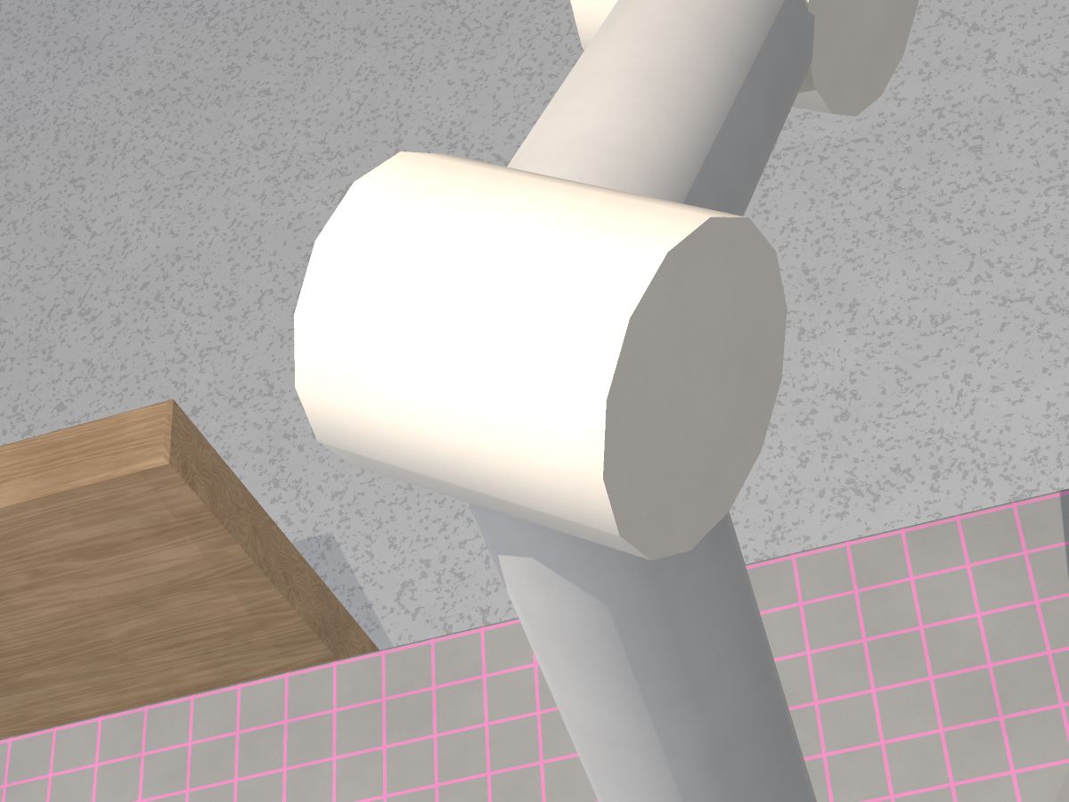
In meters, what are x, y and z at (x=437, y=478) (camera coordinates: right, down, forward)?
(-0.023, 0.019, 0.503)

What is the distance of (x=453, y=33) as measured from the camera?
2.75 m

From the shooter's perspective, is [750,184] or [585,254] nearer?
[585,254]

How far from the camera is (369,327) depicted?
1.616ft

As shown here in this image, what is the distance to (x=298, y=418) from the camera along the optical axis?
245.3cm

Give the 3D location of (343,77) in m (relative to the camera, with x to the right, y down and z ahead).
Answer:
(-0.255, -0.432, 2.780)

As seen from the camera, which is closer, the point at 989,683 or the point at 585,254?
the point at 585,254

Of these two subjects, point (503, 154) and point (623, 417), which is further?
point (503, 154)

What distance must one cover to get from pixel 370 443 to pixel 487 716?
50.2cm

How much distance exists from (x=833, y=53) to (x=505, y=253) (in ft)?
0.79

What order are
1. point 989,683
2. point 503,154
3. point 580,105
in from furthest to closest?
point 503,154 → point 989,683 → point 580,105

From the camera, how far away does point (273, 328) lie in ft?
8.38

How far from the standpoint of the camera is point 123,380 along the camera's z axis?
2.59 metres

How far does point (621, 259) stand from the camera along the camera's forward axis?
0.47 meters

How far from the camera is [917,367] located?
219.5 centimetres

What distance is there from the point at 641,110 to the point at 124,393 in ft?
6.86

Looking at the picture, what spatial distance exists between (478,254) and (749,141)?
131 mm

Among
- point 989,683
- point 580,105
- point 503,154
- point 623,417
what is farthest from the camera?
point 503,154

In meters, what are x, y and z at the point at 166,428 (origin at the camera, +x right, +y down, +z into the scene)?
(-0.302, 0.022, 1.712)

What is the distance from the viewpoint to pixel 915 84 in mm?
2426

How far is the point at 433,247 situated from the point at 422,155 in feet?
0.14

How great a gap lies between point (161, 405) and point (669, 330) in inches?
51.16

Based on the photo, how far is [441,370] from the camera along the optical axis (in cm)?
48.2
